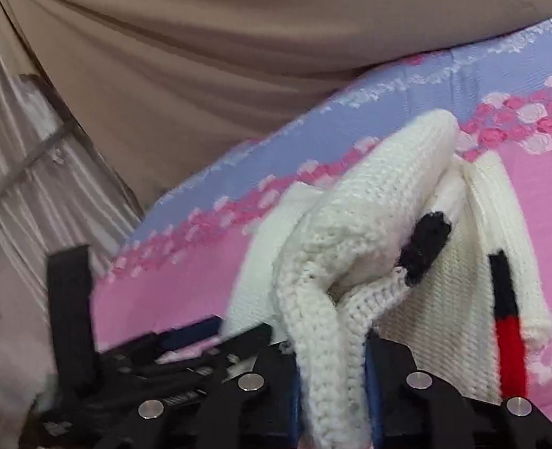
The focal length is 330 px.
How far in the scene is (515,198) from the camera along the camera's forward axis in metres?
0.206

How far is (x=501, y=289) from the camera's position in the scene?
15.8cm

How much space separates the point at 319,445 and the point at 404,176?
0.352 feet

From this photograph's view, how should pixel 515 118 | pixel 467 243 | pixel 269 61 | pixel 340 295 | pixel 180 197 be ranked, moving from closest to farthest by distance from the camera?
pixel 340 295
pixel 467 243
pixel 515 118
pixel 269 61
pixel 180 197

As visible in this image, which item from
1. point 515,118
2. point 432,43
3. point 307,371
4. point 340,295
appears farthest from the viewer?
point 432,43

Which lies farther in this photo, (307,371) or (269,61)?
(269,61)

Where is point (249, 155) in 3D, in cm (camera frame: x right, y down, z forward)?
(-5.8, -14.6, 68.5)

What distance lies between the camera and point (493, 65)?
0.361m

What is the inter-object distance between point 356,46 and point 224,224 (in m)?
0.411

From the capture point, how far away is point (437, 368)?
0.154 metres

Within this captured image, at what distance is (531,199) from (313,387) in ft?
0.838

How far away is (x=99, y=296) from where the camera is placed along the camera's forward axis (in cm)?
79.9

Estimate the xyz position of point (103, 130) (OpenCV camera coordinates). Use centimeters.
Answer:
(-53.2, -28.0, 86.9)

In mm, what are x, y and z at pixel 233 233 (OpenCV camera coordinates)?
(-69, 14, 522)

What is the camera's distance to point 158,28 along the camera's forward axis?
1.953ft

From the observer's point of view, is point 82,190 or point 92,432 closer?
point 92,432

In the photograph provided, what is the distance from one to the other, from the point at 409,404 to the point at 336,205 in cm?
7.1

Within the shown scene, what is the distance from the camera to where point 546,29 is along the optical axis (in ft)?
1.029

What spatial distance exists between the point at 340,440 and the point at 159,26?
75.9 cm

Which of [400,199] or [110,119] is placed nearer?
[400,199]

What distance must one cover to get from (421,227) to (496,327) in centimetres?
8.6

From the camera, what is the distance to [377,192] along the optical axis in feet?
0.392

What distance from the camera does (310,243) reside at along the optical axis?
0.362ft
